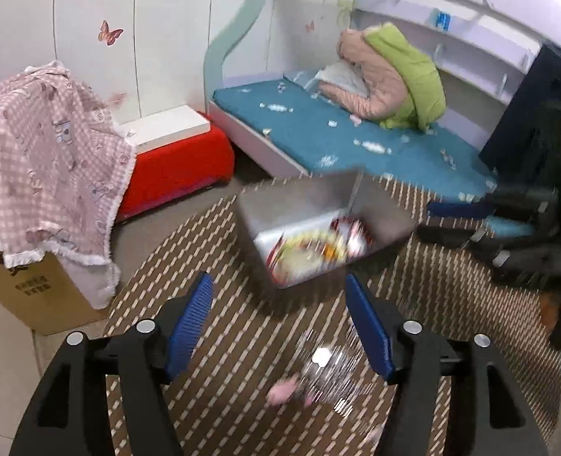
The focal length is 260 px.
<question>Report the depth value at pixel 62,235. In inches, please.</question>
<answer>Roughly 18.6 inches from the viewpoint.</answer>
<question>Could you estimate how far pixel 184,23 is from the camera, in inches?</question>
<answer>35.5 inches, roughly.</answer>
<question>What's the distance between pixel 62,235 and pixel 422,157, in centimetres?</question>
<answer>Roughly 135.9 centimetres in a straight line.</answer>
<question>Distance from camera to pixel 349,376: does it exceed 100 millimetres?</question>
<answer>Yep</answer>
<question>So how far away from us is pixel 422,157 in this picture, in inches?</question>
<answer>The depth is 40.2 inches.</answer>
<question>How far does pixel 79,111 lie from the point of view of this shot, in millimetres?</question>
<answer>646 millimetres.</answer>
